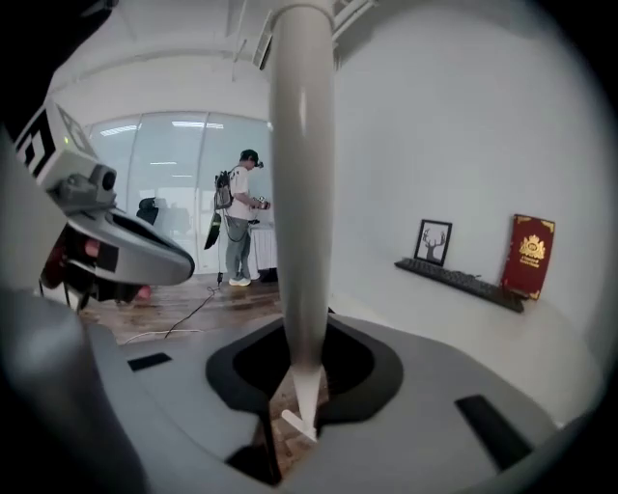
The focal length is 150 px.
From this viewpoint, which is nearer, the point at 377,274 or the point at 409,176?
the point at 409,176

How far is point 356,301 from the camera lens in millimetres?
1010

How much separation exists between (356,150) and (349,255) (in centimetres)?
79.5

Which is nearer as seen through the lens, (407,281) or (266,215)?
(407,281)

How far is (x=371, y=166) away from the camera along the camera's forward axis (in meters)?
0.866

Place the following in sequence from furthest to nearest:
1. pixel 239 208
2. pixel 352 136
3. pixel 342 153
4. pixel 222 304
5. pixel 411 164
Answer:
1. pixel 239 208
2. pixel 222 304
3. pixel 342 153
4. pixel 352 136
5. pixel 411 164

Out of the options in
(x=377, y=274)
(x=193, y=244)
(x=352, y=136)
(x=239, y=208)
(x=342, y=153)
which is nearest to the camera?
(x=377, y=274)

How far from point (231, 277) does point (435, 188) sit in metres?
1.977

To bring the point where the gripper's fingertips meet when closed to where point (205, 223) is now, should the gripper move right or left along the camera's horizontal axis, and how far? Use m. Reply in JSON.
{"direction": "left", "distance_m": 1.433}

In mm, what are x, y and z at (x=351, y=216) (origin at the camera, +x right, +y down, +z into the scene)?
(298, -204, 1060)

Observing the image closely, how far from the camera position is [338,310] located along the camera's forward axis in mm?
1194

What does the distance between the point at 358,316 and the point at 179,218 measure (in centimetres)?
235.3

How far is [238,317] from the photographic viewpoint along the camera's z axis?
3.682 feet

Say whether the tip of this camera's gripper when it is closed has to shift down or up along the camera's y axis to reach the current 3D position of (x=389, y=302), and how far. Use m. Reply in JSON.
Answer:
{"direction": "down", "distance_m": 0.295}

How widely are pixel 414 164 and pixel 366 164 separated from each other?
0.352 m

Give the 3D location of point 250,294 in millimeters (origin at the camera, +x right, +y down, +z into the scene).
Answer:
(-668, 563, 1499)

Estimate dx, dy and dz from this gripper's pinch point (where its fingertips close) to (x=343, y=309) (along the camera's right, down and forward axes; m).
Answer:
(0.273, 0.489, 1.029)

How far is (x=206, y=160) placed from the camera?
1.559 meters

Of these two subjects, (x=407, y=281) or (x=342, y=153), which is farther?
(x=342, y=153)

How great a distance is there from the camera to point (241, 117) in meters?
1.608

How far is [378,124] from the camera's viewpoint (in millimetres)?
765

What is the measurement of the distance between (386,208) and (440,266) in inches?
17.09

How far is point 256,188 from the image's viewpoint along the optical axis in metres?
1.981

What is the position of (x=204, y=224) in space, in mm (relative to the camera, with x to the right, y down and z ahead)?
(-1452, -266, 1723)

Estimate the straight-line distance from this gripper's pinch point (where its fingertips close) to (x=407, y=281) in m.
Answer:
0.791

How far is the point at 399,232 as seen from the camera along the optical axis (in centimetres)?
73.3

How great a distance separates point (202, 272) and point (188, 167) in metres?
1.466
